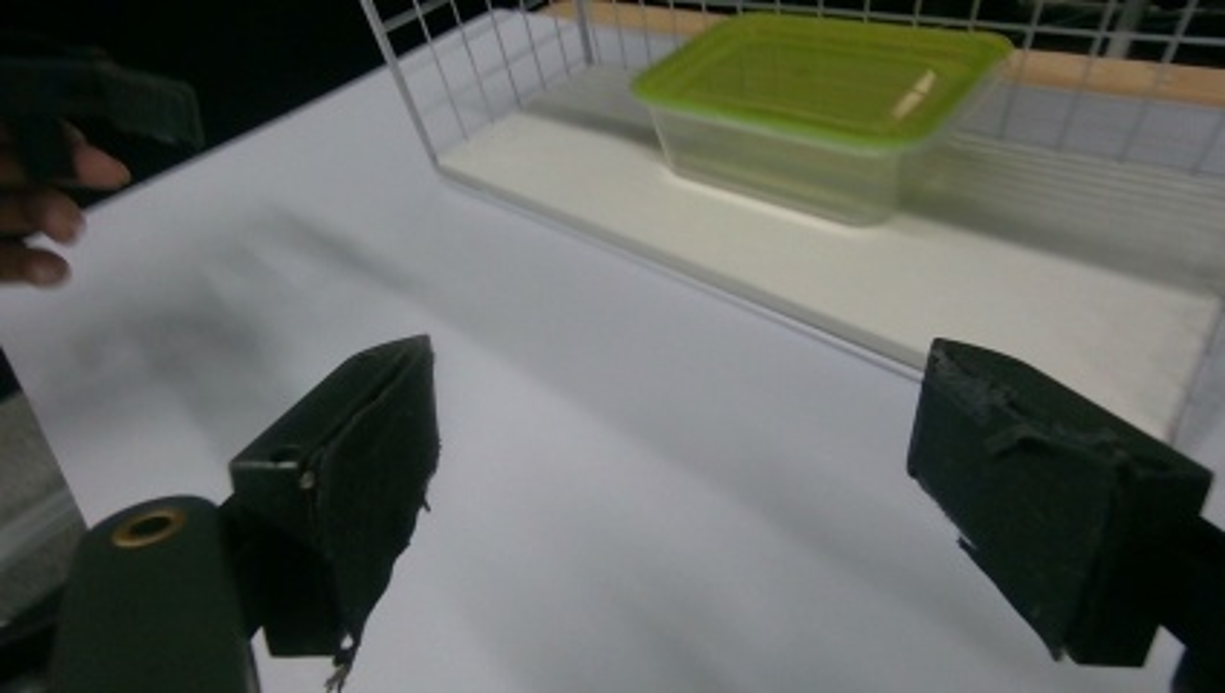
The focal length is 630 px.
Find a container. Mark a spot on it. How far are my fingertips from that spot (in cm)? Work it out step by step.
Where the fingertips would meet: pixel (661, 382), depth ≈ 11.2 cm
Container: pixel (793, 137), depth ≈ 26.6 cm
Forward = object depth - fingertip depth = 26.6 - 11.2 = 15.4 cm
Right of the fingertips ≈ 6.8 cm
Down from the fingertips ≈ -9.5 cm
Total distance = √(forward² + right² + down²) = √(15.4² + 6.8² + (-9.5)²) = 19.3 cm
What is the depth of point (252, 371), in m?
0.314
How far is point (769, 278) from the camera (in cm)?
27.6
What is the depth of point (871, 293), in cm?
25.8
